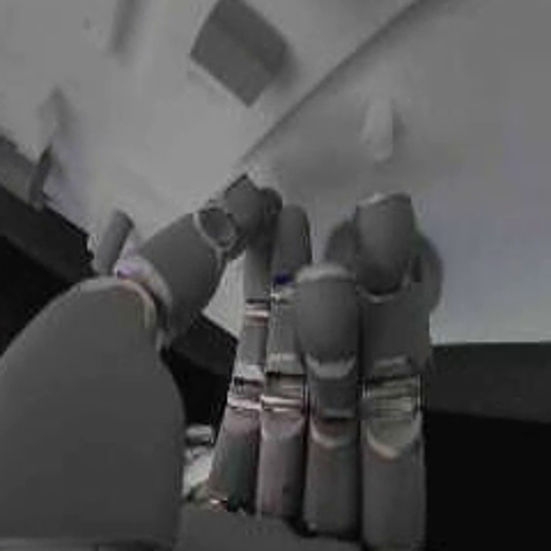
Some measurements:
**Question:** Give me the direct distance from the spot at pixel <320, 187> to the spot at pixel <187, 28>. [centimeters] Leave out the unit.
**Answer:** 7.6

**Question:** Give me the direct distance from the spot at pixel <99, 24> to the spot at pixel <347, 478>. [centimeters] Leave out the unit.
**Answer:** 14.5

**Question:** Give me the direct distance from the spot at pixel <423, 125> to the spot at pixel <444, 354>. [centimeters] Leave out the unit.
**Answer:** 16.6

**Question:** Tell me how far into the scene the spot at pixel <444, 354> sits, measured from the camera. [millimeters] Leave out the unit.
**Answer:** 220

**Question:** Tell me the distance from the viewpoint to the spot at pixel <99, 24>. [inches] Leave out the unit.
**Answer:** 3.6

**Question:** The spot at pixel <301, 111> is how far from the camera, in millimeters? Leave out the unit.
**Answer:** 112

